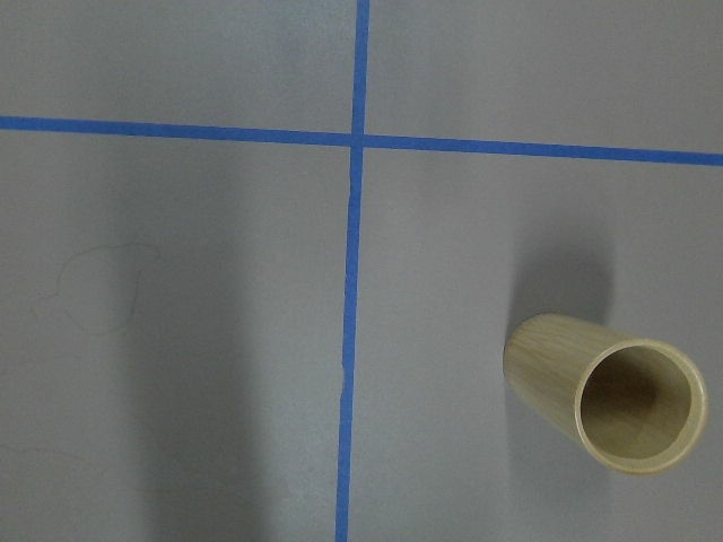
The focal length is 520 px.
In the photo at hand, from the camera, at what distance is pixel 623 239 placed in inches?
16.98

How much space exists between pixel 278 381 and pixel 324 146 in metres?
0.190

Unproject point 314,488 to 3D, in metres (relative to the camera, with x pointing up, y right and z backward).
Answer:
(-0.176, -0.039, -0.420)

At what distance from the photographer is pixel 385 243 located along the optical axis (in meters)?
0.419

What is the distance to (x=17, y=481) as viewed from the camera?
1.329ft

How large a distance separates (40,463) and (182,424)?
11.4 cm

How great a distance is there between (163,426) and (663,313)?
41.8 cm

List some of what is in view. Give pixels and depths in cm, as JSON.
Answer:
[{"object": "wooden cup", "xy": [604, 396], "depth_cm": 39.8}]

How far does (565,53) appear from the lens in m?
0.423

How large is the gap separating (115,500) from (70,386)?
0.317 feet

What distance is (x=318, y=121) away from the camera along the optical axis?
0.412 meters

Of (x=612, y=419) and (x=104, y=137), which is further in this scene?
(x=104, y=137)

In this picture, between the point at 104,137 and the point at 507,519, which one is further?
the point at 507,519

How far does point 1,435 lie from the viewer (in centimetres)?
40.3

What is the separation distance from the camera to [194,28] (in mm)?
403

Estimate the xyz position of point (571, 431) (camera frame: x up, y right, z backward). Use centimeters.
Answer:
(-9.9, 12.7, -31.8)

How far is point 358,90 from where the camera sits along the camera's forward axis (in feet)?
1.355

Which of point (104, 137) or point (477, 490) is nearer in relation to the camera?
point (104, 137)
